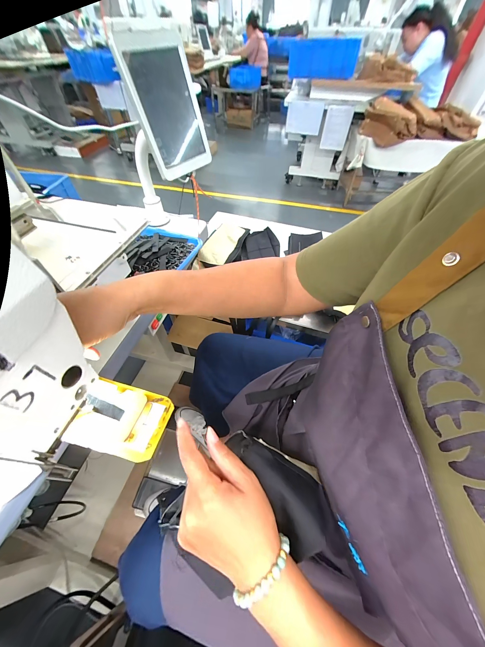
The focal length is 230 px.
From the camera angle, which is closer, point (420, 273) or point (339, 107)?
point (420, 273)

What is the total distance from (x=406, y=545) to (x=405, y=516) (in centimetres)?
1.5

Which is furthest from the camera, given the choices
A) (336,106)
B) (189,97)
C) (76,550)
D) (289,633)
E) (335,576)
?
(336,106)

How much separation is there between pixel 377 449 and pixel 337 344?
0.347ft

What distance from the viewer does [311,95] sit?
6.734ft

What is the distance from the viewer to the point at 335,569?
291 millimetres

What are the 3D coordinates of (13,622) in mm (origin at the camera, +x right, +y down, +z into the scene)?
(-737, 961, 741)

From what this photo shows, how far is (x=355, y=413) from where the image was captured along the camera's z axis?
0.209 meters

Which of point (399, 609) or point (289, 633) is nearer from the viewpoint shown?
point (399, 609)

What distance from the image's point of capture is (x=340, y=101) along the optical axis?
76.99 inches

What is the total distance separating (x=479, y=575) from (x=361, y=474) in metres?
0.071

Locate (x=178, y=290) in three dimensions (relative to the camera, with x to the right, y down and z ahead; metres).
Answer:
(-0.075, -0.039, 0.271)

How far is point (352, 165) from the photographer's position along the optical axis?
205.5 cm

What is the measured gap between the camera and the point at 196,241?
65.3 cm

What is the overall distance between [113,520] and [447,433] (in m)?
1.019

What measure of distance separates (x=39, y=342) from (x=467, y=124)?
2875 mm

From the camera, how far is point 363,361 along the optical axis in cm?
21.4

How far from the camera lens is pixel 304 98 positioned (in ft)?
6.669

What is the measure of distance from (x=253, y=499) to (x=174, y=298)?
0.222 metres

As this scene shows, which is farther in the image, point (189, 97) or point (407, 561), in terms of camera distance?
point (189, 97)

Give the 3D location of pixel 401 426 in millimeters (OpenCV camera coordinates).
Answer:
(117, 76, 170)

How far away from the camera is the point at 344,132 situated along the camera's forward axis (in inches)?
82.21

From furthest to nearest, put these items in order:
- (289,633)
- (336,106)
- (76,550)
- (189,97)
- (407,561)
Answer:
(336,106), (76,550), (189,97), (289,633), (407,561)
